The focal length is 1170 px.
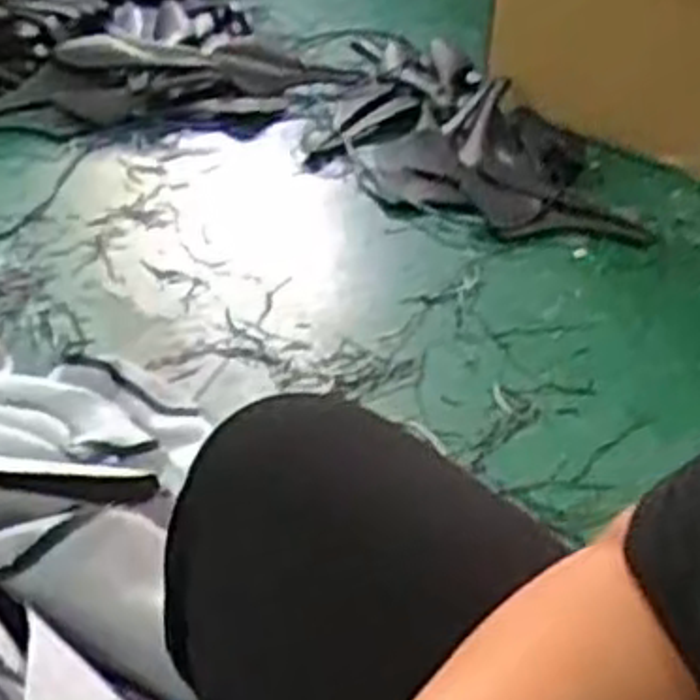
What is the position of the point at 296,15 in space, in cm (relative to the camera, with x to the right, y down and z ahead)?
(-9.0, -55.5, 194.2)

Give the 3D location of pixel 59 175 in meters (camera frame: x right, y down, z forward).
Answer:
(-0.392, -0.235, 1.553)

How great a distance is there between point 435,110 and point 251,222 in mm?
366

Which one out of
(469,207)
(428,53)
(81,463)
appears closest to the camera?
(81,463)

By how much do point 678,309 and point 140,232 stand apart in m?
0.651

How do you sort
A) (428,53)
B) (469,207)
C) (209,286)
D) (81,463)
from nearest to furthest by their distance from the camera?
(81,463) < (209,286) < (469,207) < (428,53)

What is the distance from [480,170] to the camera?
1577 millimetres

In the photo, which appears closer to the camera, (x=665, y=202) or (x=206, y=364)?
(x=206, y=364)

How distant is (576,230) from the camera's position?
147.4 centimetres

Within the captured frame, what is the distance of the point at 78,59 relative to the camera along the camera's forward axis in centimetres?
168.6

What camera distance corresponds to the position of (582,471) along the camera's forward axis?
1163mm

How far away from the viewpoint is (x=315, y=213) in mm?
1520

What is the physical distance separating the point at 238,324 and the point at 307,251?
0.170 meters

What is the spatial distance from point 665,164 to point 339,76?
0.500 m

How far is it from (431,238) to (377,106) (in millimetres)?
363

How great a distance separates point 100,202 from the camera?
150.2 centimetres

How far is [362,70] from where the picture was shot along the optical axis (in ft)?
5.963

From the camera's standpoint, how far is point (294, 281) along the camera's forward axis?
140.2cm

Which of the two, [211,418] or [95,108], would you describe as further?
[95,108]

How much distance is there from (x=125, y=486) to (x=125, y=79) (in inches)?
32.43

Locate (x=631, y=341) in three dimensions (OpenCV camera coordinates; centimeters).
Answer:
(30.7, -1.0, 130.9)

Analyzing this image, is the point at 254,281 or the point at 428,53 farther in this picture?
the point at 428,53

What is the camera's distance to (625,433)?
47.57 inches
